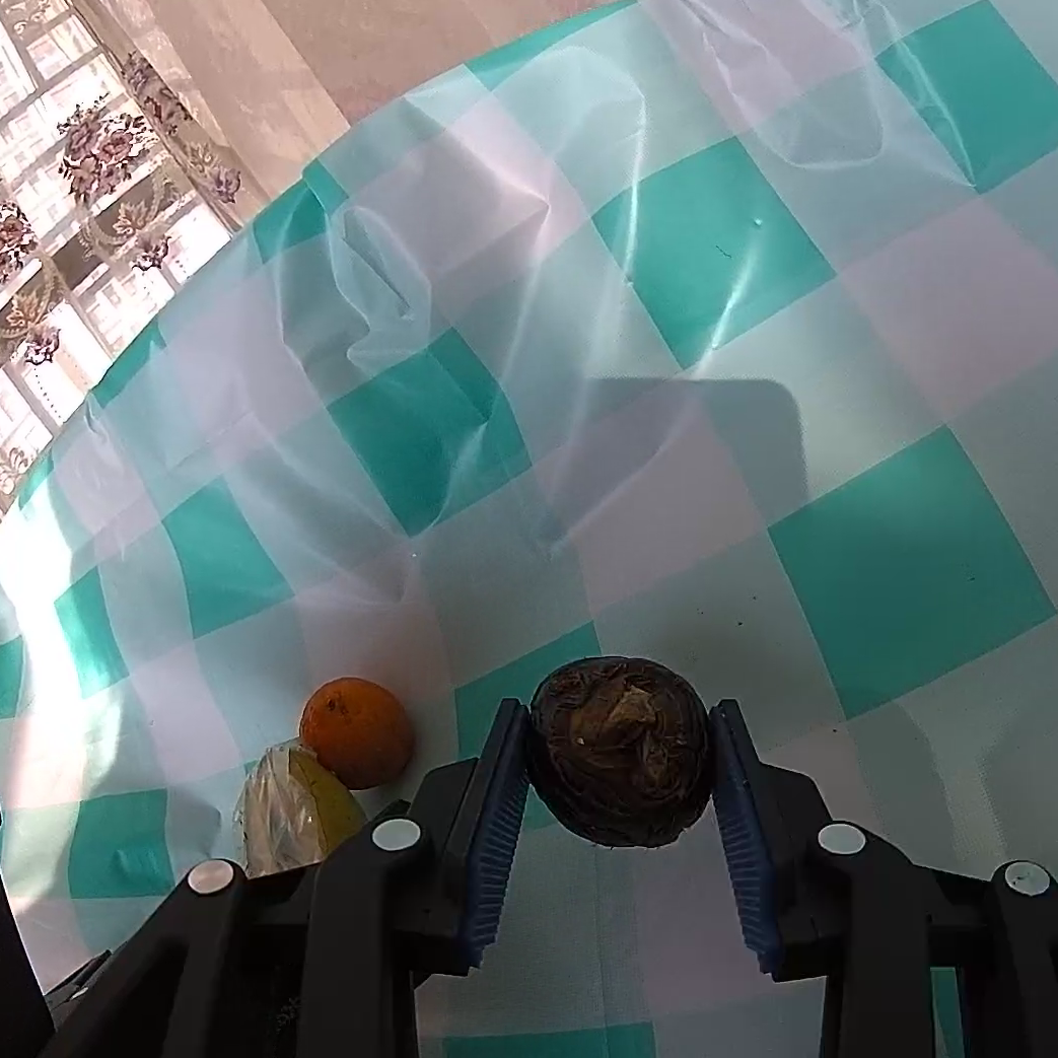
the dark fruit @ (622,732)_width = 3 centimeters.
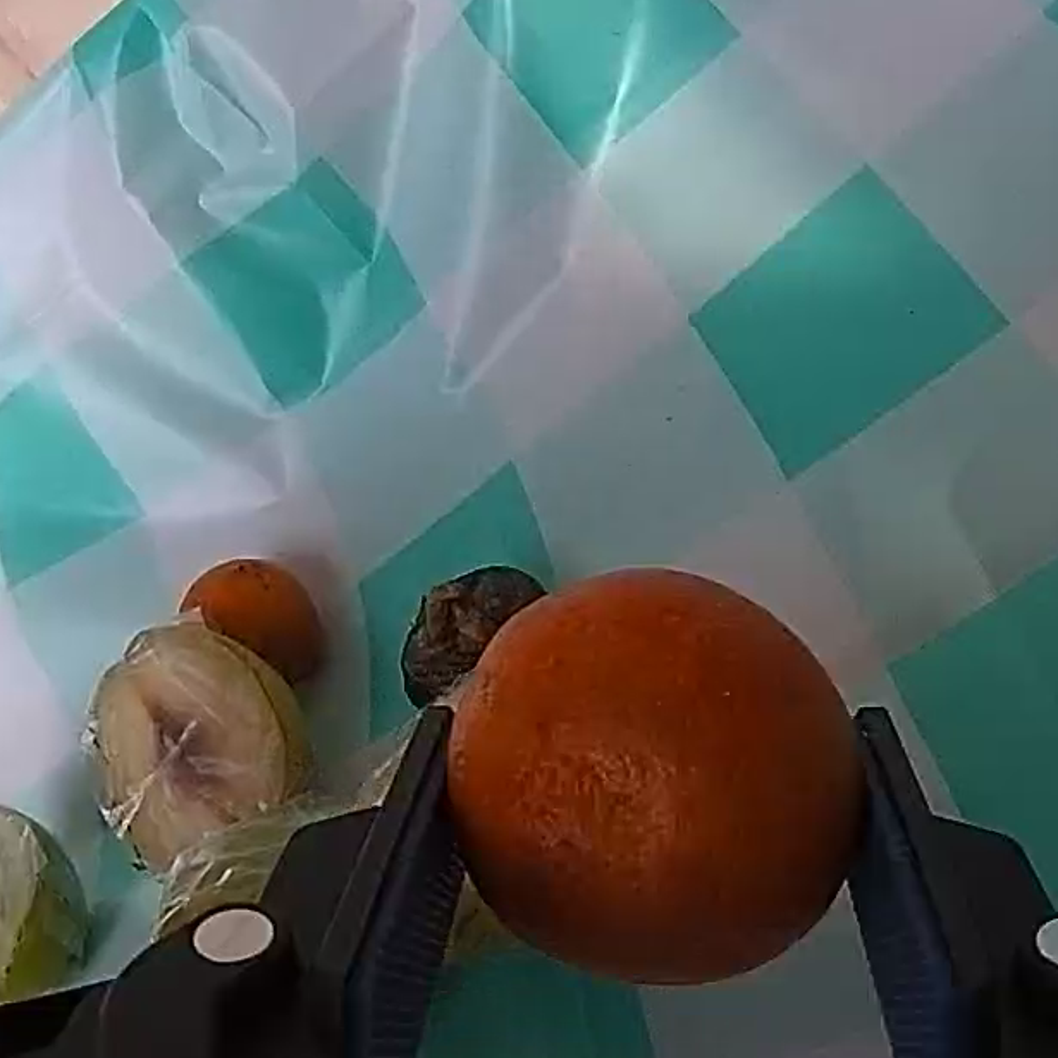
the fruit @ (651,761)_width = 4 centimeters.
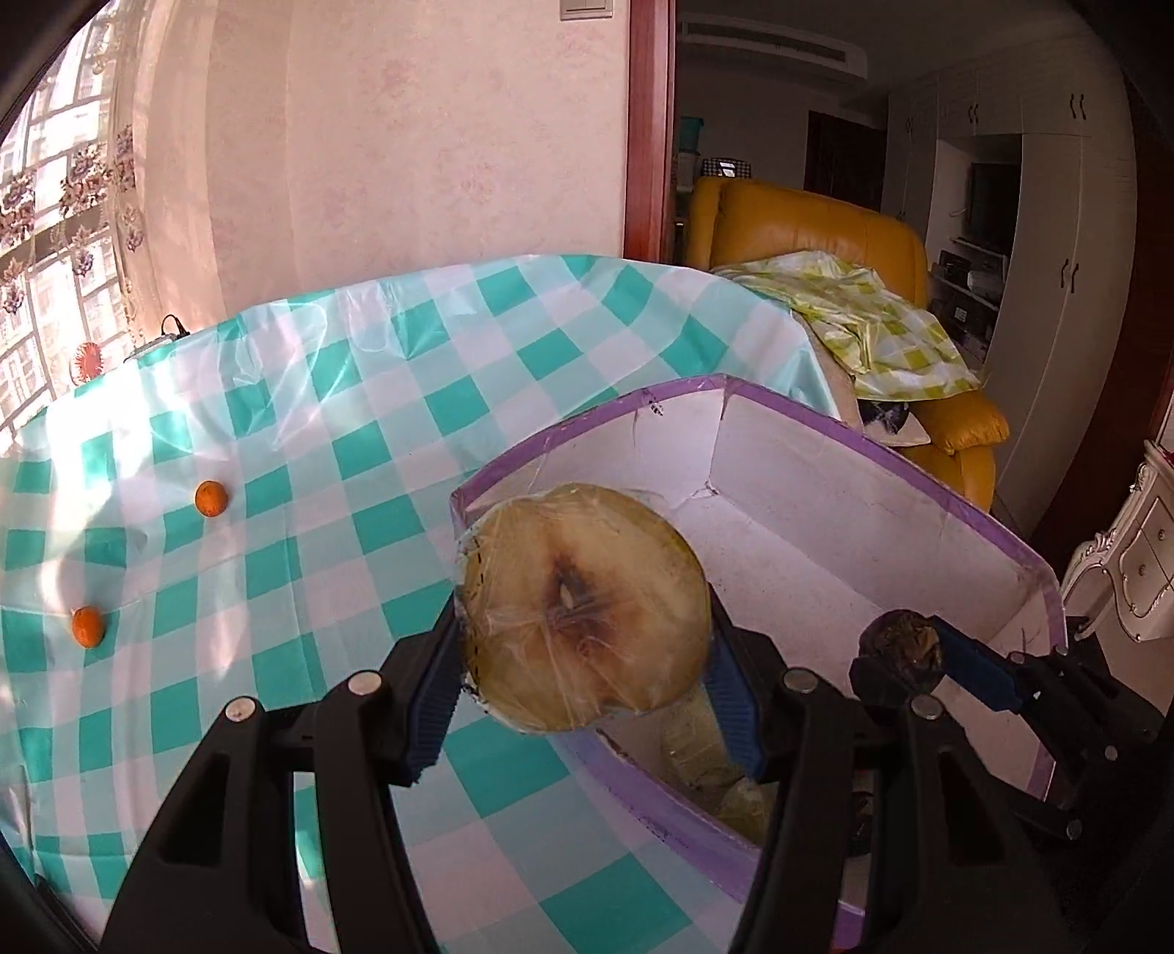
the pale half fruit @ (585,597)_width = 6 centimeters.
